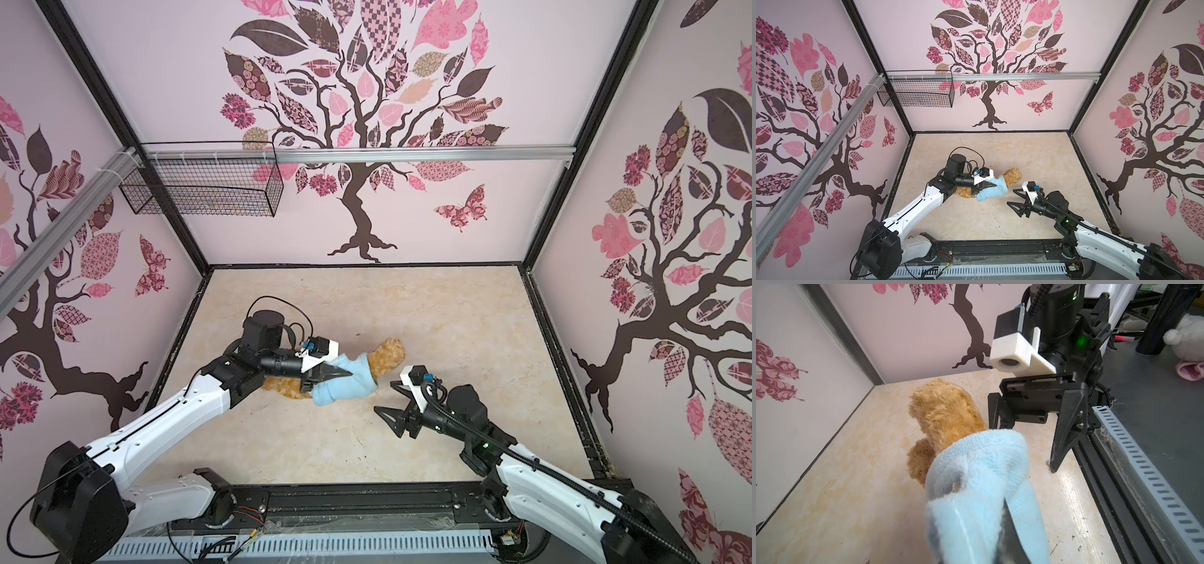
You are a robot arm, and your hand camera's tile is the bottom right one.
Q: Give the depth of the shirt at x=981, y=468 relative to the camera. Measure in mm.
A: 84 millimetres.
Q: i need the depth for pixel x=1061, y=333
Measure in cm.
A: 22.3 centimetres.
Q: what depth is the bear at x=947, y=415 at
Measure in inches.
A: 5.5 inches.
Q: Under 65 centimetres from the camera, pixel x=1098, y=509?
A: Yep.
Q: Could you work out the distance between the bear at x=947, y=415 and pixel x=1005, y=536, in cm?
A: 9.9 centimetres.
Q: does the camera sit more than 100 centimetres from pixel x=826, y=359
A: Nope.
